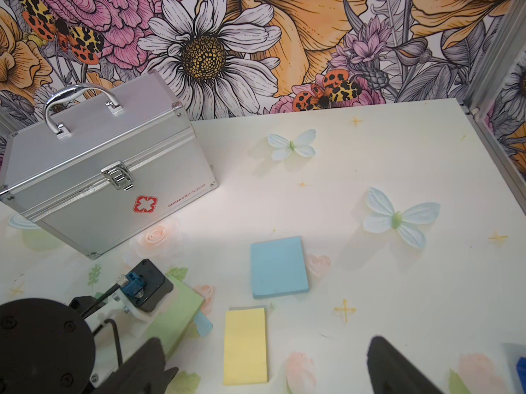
<question>How far off is the yellow square from whoever took this picture (centimeters)? Number only.</question>
<answer>31.2</answer>
<question>Grasp planning: width of the yellow square (centimeters)? Number only.</question>
<answer>5.2</answer>
